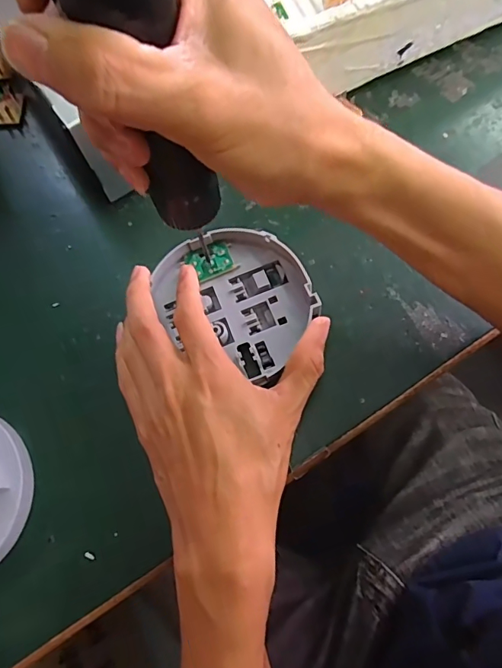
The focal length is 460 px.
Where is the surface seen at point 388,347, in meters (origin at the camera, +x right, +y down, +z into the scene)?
(0.091, 0.009, 0.307)

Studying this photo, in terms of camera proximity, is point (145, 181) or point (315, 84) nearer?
point (315, 84)

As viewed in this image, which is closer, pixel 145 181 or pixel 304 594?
pixel 145 181

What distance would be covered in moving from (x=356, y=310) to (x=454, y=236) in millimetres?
113

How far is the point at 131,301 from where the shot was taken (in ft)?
0.905

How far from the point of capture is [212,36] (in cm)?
14.9

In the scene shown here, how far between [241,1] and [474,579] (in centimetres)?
44.1

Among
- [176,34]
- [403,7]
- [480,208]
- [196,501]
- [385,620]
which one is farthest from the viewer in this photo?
[385,620]

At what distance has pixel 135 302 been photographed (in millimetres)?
275

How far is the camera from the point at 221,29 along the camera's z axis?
148mm

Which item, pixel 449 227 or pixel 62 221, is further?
pixel 62 221

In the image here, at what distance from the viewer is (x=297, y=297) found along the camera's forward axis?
0.293 m

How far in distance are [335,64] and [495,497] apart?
409mm

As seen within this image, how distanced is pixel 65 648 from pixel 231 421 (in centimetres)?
62.5

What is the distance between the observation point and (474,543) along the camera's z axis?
42.7cm

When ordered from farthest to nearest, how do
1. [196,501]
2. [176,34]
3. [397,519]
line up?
[397,519], [196,501], [176,34]

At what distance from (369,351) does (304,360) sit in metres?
0.072

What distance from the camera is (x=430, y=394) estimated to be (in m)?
0.523

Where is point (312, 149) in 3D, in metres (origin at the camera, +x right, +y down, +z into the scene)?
(0.022, -0.067, 0.170)

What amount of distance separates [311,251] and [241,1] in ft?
0.598

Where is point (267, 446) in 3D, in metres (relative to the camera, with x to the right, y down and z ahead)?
(0.009, 0.059, 0.244)

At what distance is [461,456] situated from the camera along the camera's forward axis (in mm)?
475

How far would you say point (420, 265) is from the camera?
0.220 m
